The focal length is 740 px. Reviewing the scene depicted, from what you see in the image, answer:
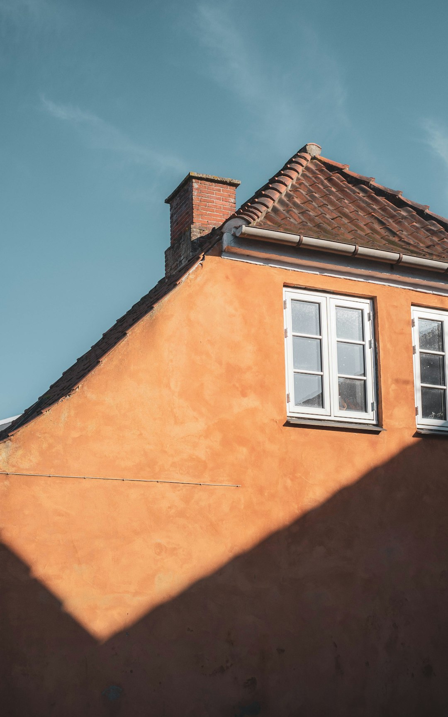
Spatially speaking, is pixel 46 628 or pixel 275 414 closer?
pixel 46 628

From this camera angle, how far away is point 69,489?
7.16 metres

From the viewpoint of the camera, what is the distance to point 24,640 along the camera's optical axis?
21.6ft

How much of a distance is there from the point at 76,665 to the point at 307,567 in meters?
2.61

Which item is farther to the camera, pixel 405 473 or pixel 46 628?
pixel 405 473

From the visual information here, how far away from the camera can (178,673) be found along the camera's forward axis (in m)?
7.11

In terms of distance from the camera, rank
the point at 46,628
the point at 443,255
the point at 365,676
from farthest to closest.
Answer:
the point at 443,255, the point at 365,676, the point at 46,628

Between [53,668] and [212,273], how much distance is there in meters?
4.34

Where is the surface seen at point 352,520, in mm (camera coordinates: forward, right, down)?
(8320, 1440, 1812)

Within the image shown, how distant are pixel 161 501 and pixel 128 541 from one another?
20.8 inches

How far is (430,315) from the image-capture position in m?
9.45

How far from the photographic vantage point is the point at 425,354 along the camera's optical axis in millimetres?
9328

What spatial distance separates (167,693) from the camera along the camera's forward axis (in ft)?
23.0

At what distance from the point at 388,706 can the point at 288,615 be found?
4.97ft

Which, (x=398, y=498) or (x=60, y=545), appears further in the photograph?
(x=398, y=498)

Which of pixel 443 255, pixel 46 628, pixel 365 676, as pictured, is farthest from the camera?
pixel 443 255

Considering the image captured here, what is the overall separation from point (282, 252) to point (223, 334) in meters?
1.26

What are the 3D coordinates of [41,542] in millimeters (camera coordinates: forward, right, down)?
(6914, -1703, 1714)

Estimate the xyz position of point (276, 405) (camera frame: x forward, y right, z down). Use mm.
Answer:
(8289, 591, 526)

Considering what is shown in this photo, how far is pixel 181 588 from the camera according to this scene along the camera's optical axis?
289 inches

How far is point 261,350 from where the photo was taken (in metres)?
8.40

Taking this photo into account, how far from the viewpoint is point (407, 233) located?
9789 millimetres

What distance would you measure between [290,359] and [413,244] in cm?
243
